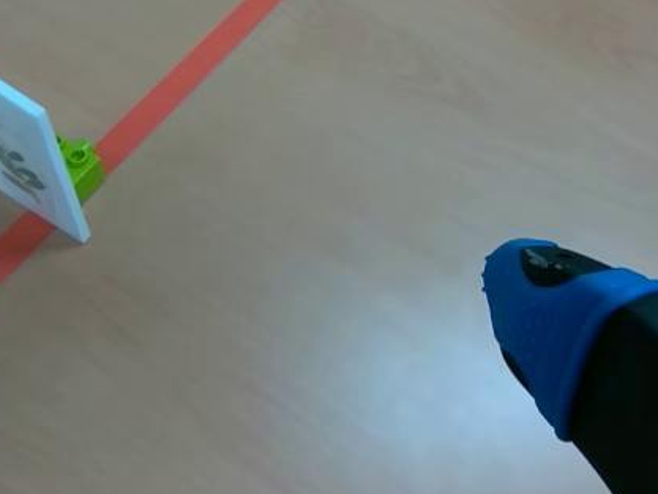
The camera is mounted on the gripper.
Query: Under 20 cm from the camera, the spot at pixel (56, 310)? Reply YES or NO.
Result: NO
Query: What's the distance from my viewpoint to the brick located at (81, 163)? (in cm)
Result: approx. 31.4 cm
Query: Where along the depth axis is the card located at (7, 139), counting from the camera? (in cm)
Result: approx. 26.7 cm
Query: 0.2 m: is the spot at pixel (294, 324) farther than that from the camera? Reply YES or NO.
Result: YES
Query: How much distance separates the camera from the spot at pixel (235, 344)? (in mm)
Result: approx. 306 mm
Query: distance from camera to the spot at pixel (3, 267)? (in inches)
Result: approx. 12.0 in
